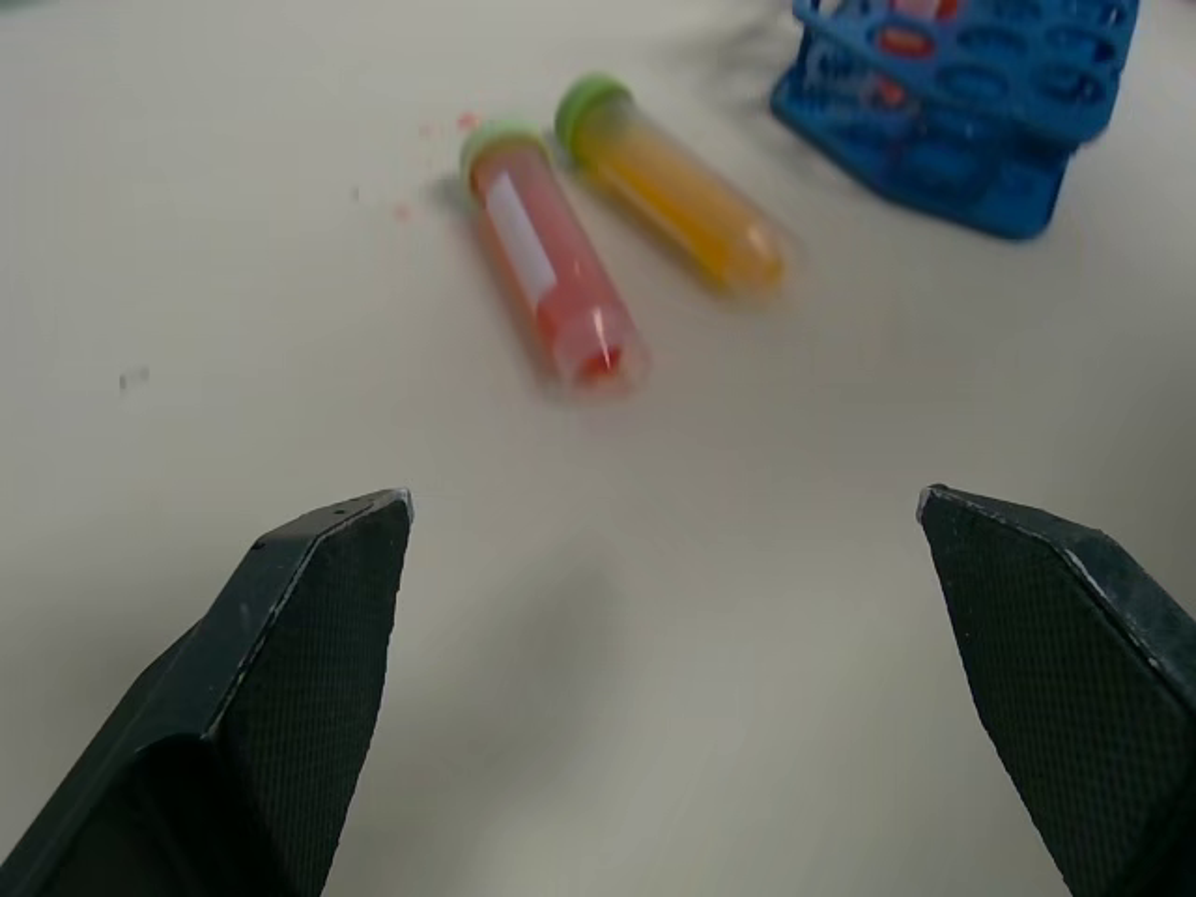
the green cap seen at (591, 92) distance to camera - 283 mm
the red test tube seen at (587, 335) width across - 30 mm
true width of the yellow tube seen at (621, 148) - 30 mm
